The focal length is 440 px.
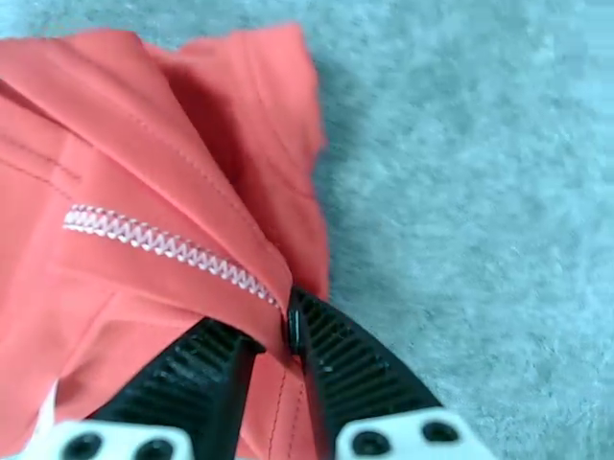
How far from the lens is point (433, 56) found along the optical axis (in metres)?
0.168

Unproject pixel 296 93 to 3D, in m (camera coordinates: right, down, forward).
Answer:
(0.001, -0.047, 0.155)

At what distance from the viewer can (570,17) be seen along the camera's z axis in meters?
0.166

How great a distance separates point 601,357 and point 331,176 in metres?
0.160

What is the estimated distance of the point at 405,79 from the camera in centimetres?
17.0

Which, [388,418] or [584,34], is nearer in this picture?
[388,418]

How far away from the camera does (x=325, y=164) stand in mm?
178

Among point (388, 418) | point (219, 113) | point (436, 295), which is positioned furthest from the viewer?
point (436, 295)

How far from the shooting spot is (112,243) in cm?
11.4

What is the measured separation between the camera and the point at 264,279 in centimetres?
12.2

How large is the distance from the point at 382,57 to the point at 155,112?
92 millimetres

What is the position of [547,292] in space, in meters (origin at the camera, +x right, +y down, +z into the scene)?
(0.115, 0.031, 0.199)

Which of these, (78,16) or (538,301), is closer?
(78,16)

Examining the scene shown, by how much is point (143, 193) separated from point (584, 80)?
0.172 m

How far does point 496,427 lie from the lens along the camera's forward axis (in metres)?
0.219

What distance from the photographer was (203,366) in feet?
0.310

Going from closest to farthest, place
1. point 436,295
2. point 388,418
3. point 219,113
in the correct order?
1. point 388,418
2. point 219,113
3. point 436,295

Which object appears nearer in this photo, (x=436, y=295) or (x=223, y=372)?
(x=223, y=372)

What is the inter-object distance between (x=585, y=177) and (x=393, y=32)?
0.102 m

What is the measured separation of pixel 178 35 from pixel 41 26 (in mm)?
50

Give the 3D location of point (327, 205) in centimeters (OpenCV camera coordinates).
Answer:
(1.4, -0.8, 18.3)

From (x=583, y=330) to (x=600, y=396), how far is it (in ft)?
0.133

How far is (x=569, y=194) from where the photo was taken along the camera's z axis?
7.33 inches
